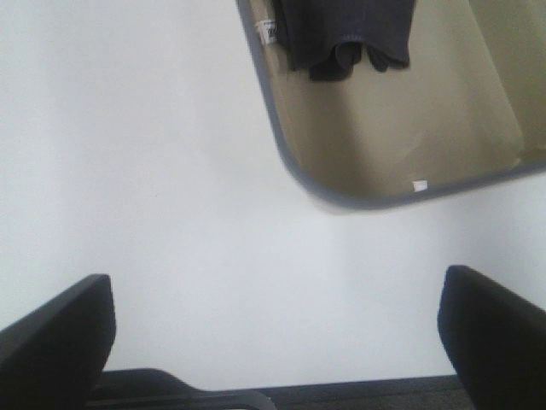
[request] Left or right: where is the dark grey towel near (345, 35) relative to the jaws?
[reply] Right
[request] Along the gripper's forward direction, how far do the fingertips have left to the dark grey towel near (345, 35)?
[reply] Approximately 30.9 cm
